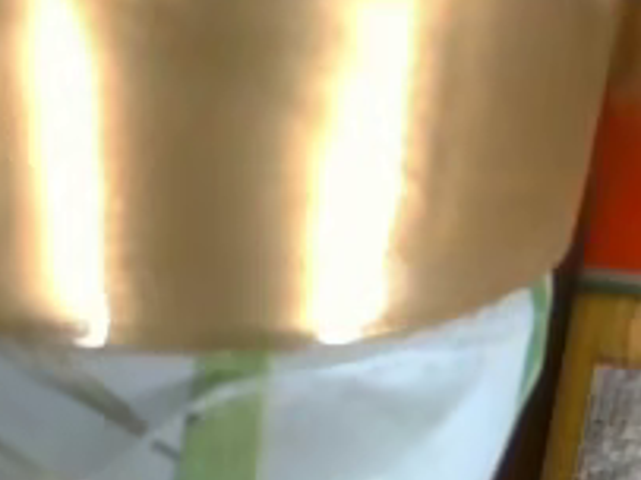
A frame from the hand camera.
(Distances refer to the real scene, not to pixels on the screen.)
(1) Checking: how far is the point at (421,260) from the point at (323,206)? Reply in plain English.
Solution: The vector from the point at (421,260) to the point at (323,206) has a length of 2.8cm.
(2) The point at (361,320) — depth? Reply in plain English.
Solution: The distance between the lens and the point at (361,320) is 24.1cm.
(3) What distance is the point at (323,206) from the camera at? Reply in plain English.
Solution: From the viewpoint of this photo, the point at (323,206) is 23.6cm away.
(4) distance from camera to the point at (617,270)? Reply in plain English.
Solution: The point at (617,270) is at a depth of 24.6cm.
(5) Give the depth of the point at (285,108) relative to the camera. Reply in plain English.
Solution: The picture puts the point at (285,108) at a depth of 23.2cm.
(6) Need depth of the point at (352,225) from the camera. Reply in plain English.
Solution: The point at (352,225) sits 23.9cm from the camera.
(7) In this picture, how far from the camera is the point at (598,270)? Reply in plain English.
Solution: From the viewpoint of this photo, the point at (598,270) is 24.8cm away.
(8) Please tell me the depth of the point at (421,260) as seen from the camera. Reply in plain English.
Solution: From the viewpoint of this photo, the point at (421,260) is 24.6cm away.
